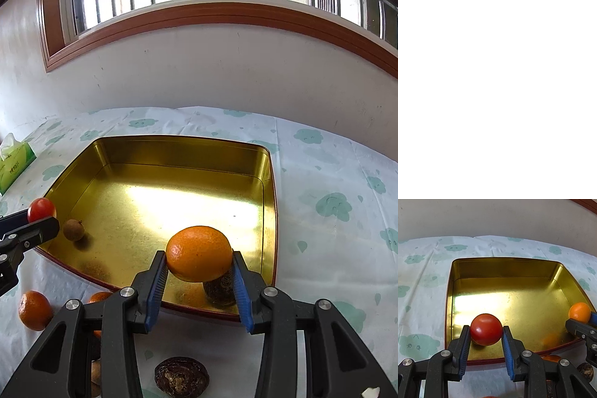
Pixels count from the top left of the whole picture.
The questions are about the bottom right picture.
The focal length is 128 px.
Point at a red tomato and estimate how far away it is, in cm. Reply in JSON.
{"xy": [486, 329], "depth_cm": 10.3}
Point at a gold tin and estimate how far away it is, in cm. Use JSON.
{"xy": [505, 271], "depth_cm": 25.2}
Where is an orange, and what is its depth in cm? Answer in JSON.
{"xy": [579, 312], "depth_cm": 14.1}
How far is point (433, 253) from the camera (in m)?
0.323
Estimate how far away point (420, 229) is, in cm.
47.2
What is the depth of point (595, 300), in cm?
24.6
